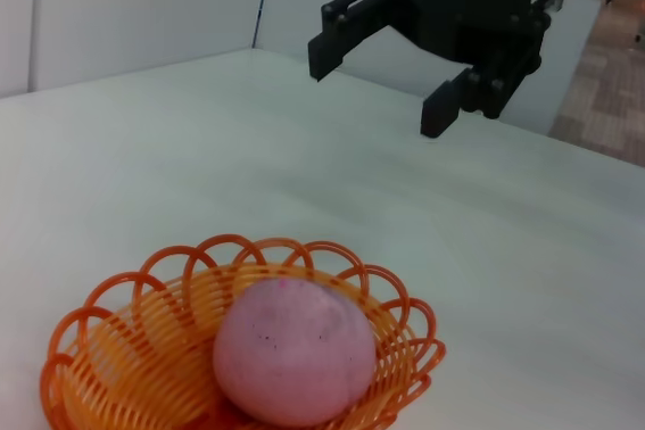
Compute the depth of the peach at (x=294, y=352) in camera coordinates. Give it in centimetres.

~25 cm

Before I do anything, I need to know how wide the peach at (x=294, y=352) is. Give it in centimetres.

~6 cm

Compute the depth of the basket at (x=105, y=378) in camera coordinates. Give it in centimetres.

~25 cm

